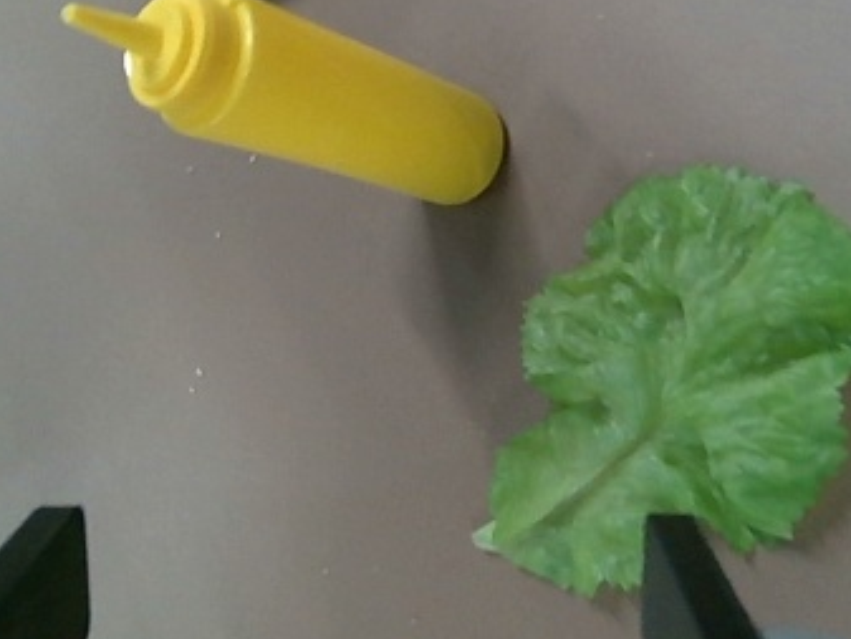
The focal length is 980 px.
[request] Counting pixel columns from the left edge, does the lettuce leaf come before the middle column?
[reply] No
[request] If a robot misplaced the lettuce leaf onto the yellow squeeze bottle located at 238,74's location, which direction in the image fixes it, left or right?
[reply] Right
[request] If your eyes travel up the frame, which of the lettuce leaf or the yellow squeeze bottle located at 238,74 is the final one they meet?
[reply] The yellow squeeze bottle
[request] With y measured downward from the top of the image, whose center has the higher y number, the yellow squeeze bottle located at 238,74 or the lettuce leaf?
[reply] The lettuce leaf
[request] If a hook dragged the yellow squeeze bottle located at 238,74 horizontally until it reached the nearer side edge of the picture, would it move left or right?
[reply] Left
